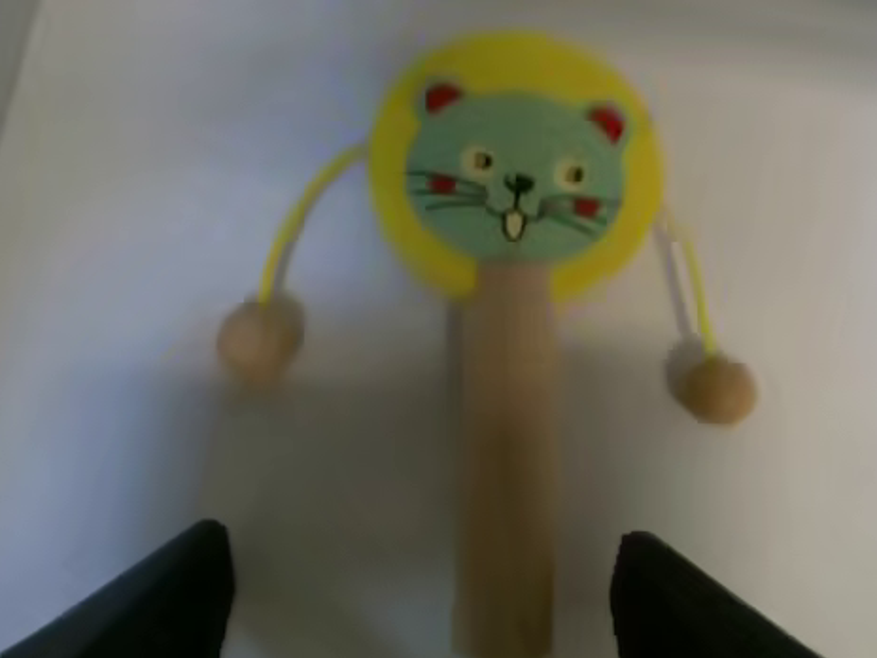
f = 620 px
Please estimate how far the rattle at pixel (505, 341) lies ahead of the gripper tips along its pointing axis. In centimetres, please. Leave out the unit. 1.5
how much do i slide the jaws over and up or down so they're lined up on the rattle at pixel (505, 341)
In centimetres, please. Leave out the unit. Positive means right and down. [+1.3, -2.8]
